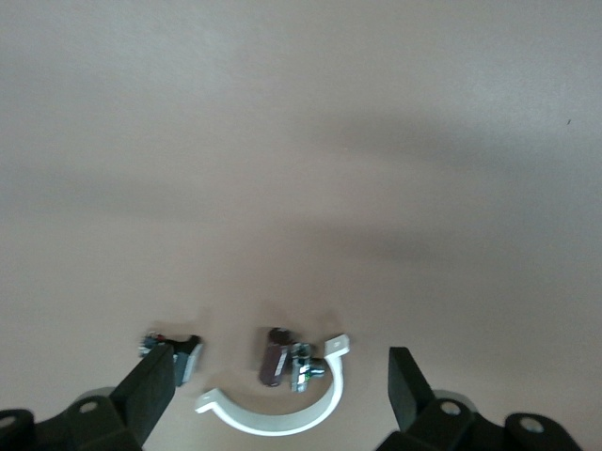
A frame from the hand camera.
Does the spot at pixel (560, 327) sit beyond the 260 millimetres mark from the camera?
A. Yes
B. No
A
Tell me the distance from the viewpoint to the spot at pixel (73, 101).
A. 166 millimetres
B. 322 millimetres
B
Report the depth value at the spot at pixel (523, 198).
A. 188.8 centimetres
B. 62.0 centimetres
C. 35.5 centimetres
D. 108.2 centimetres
C
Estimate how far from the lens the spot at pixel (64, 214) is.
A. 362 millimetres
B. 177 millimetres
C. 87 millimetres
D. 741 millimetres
A
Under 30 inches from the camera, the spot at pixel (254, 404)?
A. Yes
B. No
A
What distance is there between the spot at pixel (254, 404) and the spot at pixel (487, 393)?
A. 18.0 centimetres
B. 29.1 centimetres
B
